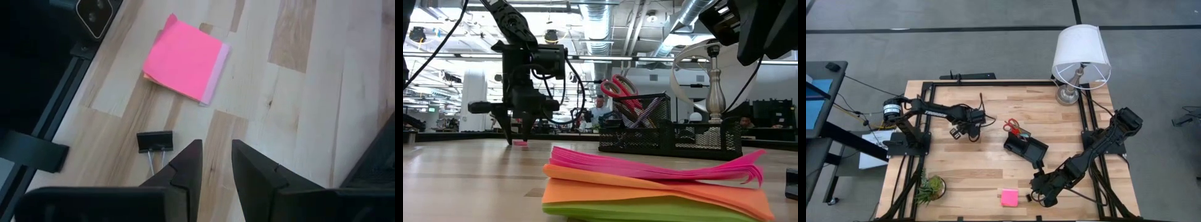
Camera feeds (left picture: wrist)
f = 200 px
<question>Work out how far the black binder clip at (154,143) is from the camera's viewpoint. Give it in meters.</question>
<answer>0.189 m</answer>
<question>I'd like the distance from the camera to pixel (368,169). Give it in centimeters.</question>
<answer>18.5 cm</answer>
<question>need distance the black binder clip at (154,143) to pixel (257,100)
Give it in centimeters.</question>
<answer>11.7 cm</answer>
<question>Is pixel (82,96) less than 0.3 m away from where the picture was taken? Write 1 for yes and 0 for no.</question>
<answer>1</answer>
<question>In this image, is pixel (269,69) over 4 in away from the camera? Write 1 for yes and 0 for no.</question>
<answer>1</answer>
